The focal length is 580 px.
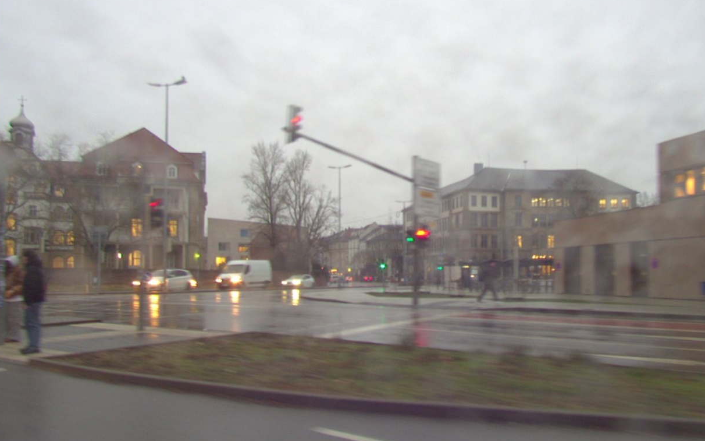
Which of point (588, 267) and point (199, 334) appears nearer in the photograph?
point (199, 334)

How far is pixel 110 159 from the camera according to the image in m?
77.6

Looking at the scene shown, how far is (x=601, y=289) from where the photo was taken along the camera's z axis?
32334mm

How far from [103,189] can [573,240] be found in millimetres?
60535

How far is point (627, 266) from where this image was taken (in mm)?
29886

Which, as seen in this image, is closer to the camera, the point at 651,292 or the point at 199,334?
the point at 199,334

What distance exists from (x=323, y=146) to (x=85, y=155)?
64.4m

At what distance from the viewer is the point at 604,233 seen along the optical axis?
31858 millimetres

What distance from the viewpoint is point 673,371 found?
86.4ft

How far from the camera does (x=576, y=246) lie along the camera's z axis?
1347 inches

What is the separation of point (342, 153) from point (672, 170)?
17.1 meters

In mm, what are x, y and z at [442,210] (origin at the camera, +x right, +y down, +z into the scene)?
(3862, -401, 24771)

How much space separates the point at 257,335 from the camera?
12061 millimetres

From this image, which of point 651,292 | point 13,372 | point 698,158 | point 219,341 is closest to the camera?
point 13,372

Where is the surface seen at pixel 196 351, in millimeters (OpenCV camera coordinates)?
(-2650, 2177, 9940)

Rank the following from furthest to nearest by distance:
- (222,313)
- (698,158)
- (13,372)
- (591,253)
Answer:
(591,253), (698,158), (222,313), (13,372)

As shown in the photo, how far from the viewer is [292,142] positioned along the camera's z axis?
1801 centimetres

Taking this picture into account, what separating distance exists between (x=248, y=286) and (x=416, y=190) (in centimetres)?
2539

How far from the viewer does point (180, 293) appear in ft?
115

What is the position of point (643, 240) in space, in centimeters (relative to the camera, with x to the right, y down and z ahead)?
(1488, 100, 2881)

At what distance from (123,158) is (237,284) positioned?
1487 inches

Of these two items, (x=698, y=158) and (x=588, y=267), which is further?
(x=588, y=267)

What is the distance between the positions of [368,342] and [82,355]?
4845 millimetres
